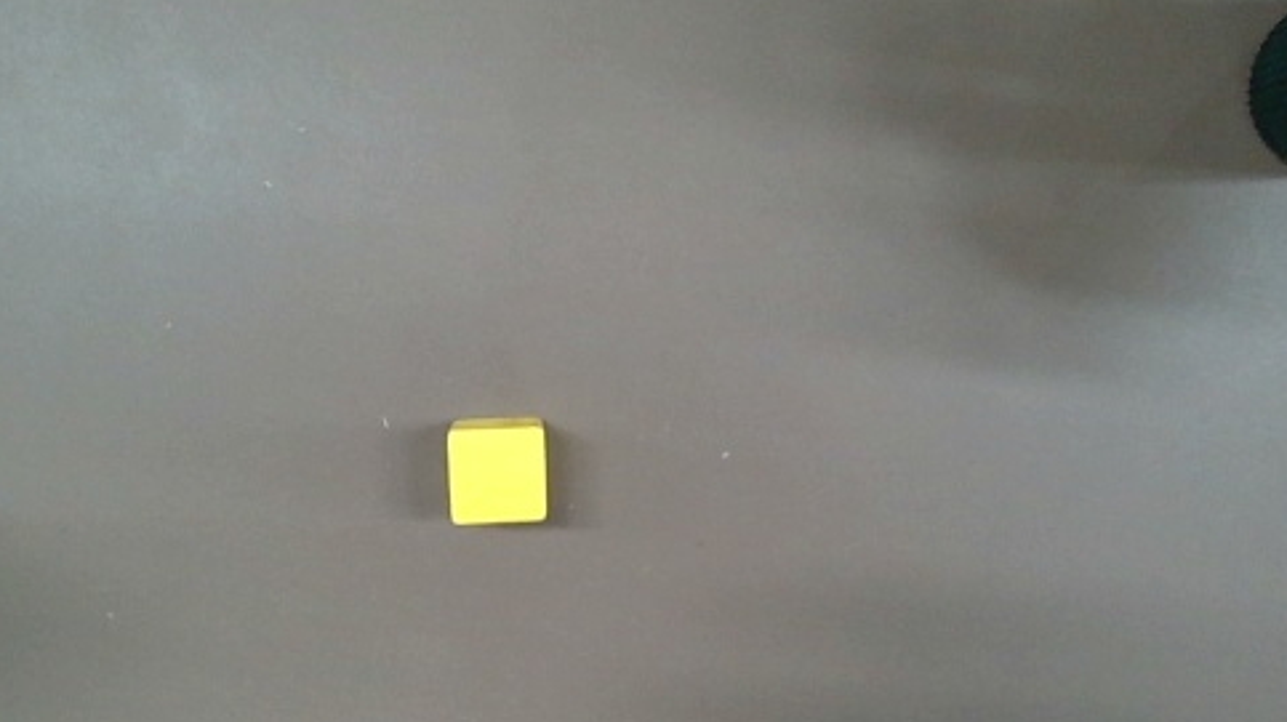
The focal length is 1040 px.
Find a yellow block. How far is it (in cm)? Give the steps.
Position in the image: (494, 475)
Edges: (498, 419), (498, 523)
Apparent span = 523 - 419 = 104 px
Real span ≈ 5.4 cm
Distance from the camera = focal length × real span / apparent span = 1040 × 5.4 / 104 = 54.0 cm
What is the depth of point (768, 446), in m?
0.58
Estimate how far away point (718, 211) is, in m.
0.56
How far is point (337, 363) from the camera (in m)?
0.57
